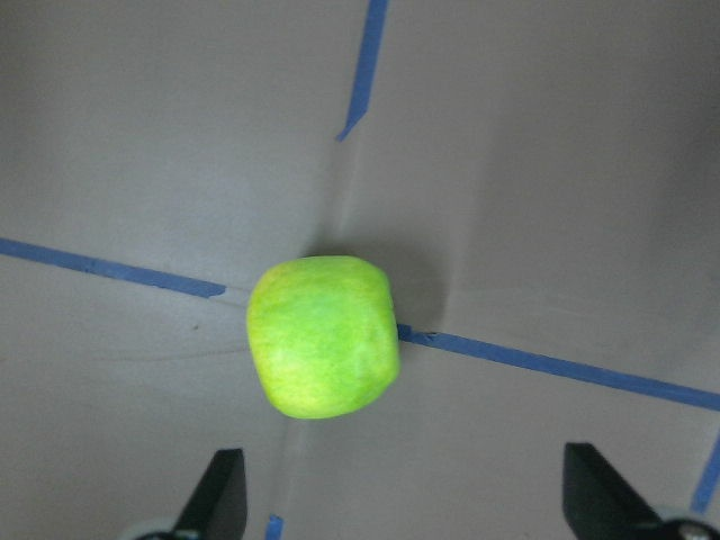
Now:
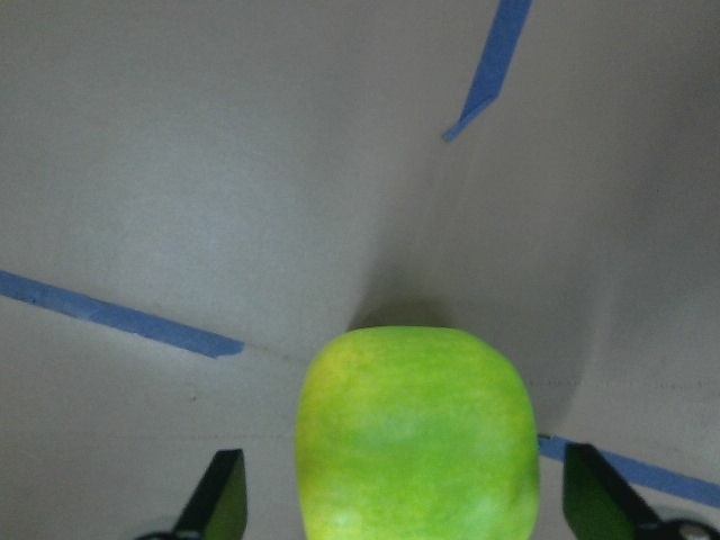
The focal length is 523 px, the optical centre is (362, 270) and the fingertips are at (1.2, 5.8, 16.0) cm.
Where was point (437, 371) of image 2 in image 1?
[326, 271]
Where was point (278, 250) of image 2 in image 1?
[242, 222]
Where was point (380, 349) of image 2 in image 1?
[294, 264]
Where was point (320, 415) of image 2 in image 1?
[258, 300]
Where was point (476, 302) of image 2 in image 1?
[372, 244]
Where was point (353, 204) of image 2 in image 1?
[286, 187]
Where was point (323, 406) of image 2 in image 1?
[260, 296]
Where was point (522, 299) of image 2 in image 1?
[401, 240]
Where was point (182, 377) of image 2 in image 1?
[187, 312]
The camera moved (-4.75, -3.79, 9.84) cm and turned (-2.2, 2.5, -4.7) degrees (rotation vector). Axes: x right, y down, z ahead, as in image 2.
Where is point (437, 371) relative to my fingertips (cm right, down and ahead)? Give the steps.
Match in image 1: (326, 271)
Lens distortion: small
Without the rotation = (326, 271) rotated by (2.2, -2.5, 4.7) degrees = (304, 247)
Shift in x = 304 - 437 = -133 px
Pixels from centre = 304 - 362 = -58 px
Depth = (focal length * move right - pixels from centre * move ahead) / shift = (523 * (-4.75) - (-58) * 9.84) / (-133) = (-2484.25 - (-570.72)) / (-133) = -1913.53 / (-133) = 14.4 cm
Right of the camera = (x - centre x) * depth / focal length = (437 - 362) * 14.4 / 523 = 2.1 cm
Down from the camera = (y - centre y) * depth / focal length = (371 - 270) * 14.4 / 523 = 2.8 cm
Offset = (right, down, depth) - fingertips = (2.1, 2.8, 14.4) - (1.2, 5.8, 16.0) = (0.9, -3.0, -1.6) cm
If I closed now, would that point be between the fingertips? no
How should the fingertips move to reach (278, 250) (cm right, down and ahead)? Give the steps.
Match in image 1: (242, 222)
Lens distortion: small
Without the rotation = (242, 222) rotated by (2.2, -2.5, 4.7) degrees = (222, 190)
Shift in y = 190 - 250 = -60 px
Pixels from centre = 190 - 270 = -80 px
Depth = (focal length * move down - pixels from centre * move ahead) / shift = (523 * (-3.79) - (-80) * 9.84) / (-60) = (-1982.17 - (-787.2)) / (-60) = -1194.97 / (-60) = 19.9 cm
Right of the camera = (x - centre x) * depth / focal length = (278 - 362) * 19.9 / 523 = -3.2 cm
Down from the camera = (y - centre y) * depth / focal length = (250 - 270) * 19.9 / 523 = -0.8 cm
Offset = (right, down, depth) - fingertips = (-3.2, -0.8, 19.9) - (1.2, 5.8, 16.0) = (-4.4, -6.6, 3.9) cm
If I closed now, would that point be between the fingertips? no
